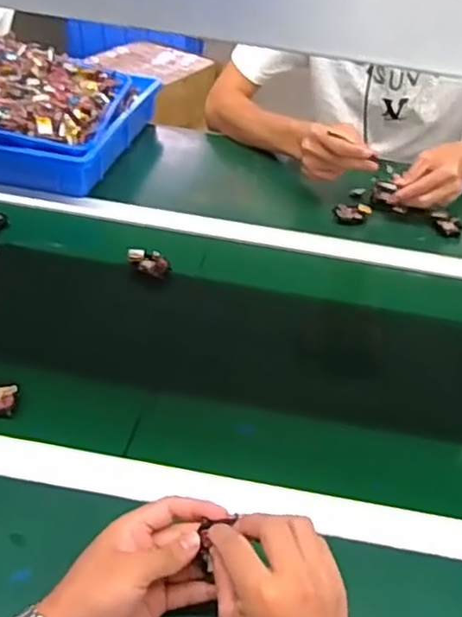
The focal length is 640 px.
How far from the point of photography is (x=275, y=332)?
1255 mm

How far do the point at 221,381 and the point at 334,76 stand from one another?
59.5 cm

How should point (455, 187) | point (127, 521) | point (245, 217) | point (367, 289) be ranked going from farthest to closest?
1. point (367, 289)
2. point (245, 217)
3. point (455, 187)
4. point (127, 521)

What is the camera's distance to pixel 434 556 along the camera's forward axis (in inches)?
20.05

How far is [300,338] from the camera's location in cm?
124.2

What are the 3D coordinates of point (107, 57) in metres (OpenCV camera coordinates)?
(-0.445, -0.905, 2.510)

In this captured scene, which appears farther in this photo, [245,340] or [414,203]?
[245,340]

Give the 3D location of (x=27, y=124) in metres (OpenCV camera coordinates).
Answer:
(-0.266, -0.239, 0.901)

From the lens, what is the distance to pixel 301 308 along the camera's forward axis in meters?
1.23

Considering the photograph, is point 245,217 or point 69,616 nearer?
point 69,616

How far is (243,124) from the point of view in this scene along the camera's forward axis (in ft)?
3.58

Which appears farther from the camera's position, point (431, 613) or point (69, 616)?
point (431, 613)

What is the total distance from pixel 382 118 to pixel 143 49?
5.731 ft

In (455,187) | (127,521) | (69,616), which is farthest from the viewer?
(455,187)

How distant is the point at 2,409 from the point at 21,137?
0.44 meters

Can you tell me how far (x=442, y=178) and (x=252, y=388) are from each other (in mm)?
587

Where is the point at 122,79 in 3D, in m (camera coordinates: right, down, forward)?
(-0.172, -0.363, 1.097)

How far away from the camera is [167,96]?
2481 mm

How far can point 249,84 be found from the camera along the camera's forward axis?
44.24 inches

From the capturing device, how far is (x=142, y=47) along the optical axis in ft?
8.68

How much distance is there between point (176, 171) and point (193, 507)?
0.68 m

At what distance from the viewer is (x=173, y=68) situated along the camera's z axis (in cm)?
250.4

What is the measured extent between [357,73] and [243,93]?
189 millimetres
